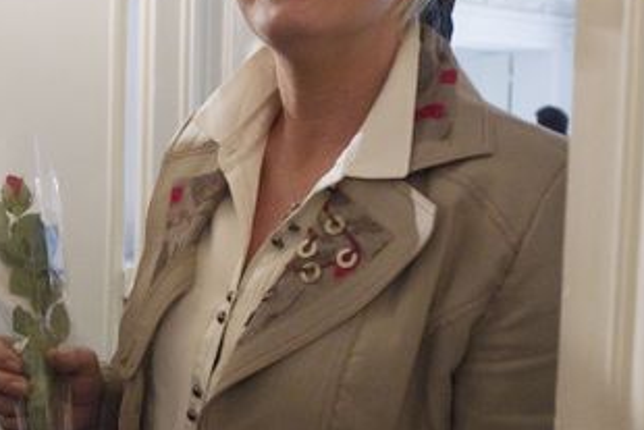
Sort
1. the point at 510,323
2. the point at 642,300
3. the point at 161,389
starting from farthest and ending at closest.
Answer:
the point at 161,389 > the point at 510,323 > the point at 642,300

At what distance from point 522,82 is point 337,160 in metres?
10.0

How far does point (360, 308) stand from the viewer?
0.83m

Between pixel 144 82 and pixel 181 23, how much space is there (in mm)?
136

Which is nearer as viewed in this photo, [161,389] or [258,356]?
[258,356]

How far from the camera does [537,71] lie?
1055cm

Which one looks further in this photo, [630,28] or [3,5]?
[3,5]

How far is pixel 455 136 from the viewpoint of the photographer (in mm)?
884

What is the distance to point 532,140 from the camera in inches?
34.2

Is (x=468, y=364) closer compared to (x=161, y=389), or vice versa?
(x=468, y=364)

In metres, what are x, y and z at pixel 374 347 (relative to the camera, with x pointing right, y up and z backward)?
(0.05, -0.12, -0.81)

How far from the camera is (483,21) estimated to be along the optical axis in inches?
368

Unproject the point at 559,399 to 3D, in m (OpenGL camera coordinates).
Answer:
(0.17, -0.13, -0.66)

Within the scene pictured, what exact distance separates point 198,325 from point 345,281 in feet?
0.72

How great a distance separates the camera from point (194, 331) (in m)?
0.99

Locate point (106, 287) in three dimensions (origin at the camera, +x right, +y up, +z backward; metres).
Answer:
(-0.44, -0.15, -1.91)

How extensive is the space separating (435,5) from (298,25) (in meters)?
0.26

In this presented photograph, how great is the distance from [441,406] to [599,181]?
283 millimetres

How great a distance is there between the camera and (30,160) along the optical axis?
1.07 m

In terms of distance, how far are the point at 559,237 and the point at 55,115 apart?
136cm

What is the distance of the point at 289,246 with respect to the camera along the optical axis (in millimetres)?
907

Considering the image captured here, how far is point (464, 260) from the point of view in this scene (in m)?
0.82

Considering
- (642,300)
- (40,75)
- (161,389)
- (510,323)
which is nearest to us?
(642,300)
